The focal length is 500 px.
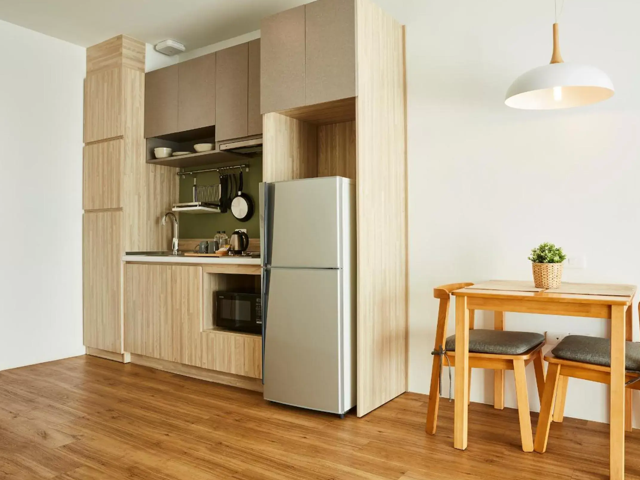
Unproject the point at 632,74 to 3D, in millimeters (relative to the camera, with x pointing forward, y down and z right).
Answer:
(2628, -880, 1663)

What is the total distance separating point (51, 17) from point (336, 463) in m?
3.95

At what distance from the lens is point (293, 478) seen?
83.6 inches

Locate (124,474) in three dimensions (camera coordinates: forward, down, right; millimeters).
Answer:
(2184, 1021, -851)

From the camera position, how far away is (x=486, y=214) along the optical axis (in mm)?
3065

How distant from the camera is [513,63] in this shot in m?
2.96

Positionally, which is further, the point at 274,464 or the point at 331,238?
the point at 331,238

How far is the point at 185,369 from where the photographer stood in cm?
385

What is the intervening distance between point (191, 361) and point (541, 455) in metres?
2.43

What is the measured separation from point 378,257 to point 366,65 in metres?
1.16

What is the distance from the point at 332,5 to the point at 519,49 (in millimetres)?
1146

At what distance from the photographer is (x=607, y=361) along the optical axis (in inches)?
84.1

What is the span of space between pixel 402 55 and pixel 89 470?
9.90 feet

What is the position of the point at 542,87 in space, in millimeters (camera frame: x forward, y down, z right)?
(2246, -694, 1011)

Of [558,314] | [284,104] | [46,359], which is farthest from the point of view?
[46,359]

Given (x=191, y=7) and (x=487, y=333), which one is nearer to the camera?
(x=487, y=333)

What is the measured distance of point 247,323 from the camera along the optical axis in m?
3.57

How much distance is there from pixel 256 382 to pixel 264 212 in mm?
1207

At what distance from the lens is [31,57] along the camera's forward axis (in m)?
4.22

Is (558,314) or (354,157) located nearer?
(558,314)

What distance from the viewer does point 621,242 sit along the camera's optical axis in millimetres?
2669

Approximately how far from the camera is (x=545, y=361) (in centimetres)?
296

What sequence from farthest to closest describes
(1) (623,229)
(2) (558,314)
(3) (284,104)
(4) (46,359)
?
(4) (46,359)
(3) (284,104)
(1) (623,229)
(2) (558,314)
